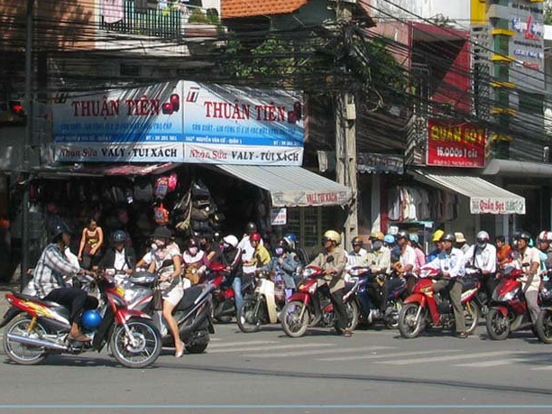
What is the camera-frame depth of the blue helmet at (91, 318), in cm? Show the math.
Opposite edges: (80, 320), (102, 320)
Physical size parallel to the image plane ≈ 24.7 cm
Size in pixels = 102 - 80 = 22 px
Focal length ≈ 1130 px
Depth = focal length * physical size / size in pixels = 1130 * 24.7 / 22 = 1268.7 cm
